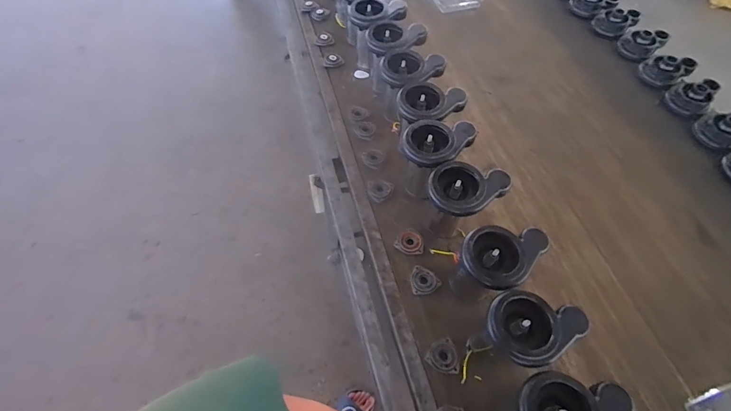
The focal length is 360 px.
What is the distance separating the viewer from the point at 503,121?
1037 mm

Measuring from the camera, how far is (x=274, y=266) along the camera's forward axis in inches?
68.23

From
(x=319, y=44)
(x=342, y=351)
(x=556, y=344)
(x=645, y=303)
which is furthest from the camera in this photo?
(x=342, y=351)

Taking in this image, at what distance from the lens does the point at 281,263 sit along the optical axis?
1737mm

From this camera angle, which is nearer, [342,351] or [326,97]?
[326,97]

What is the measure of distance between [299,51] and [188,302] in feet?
3.85

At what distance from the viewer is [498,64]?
3.926 ft

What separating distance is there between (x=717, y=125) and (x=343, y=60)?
112.5 cm

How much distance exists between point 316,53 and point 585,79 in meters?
0.88

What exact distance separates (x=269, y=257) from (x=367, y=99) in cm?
96.8

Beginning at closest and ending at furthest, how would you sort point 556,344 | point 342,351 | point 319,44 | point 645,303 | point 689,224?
point 556,344, point 645,303, point 689,224, point 319,44, point 342,351

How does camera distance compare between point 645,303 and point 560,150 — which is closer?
point 645,303

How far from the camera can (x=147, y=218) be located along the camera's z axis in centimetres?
188.6

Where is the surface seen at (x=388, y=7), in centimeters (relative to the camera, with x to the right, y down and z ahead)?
(7.0, -58.7, 107.4)

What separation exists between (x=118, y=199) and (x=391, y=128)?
1634mm

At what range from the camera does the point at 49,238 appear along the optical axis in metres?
1.81

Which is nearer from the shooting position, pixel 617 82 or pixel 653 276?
pixel 653 276

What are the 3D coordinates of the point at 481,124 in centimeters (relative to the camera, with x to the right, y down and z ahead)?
(33.1, -23.2, 103.4)

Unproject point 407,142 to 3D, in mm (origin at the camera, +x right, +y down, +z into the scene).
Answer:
(96, -142, 820)

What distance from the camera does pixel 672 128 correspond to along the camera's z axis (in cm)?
109.4

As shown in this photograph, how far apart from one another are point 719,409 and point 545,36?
3.711 ft

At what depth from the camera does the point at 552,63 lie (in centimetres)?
118.2

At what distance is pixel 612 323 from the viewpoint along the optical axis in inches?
30.28
